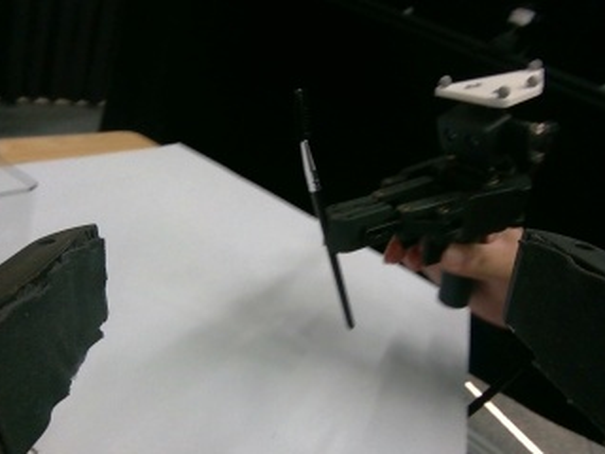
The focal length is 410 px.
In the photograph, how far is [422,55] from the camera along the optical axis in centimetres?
106.9

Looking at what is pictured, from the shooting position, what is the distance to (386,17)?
106.8 centimetres

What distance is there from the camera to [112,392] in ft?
0.780

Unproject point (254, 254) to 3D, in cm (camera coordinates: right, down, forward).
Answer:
(-5.4, 3.1, 45.4)

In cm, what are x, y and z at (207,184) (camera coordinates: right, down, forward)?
(-13.4, -5.9, 56.5)

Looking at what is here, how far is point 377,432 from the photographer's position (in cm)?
30.6

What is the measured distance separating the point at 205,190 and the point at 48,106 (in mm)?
2172

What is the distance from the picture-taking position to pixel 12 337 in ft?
0.186

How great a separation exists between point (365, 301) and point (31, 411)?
1.391ft

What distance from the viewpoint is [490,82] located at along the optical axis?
269 millimetres

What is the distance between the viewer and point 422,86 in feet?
3.557

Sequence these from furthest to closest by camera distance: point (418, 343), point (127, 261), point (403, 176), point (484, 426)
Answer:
point (484, 426), point (418, 343), point (127, 261), point (403, 176)

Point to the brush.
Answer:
[311,171]

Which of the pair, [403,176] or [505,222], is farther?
[403,176]

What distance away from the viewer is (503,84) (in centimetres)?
26.2

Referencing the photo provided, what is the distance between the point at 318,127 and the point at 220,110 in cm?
35.5

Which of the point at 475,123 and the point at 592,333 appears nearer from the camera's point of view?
the point at 592,333

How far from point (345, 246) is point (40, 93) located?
2482mm
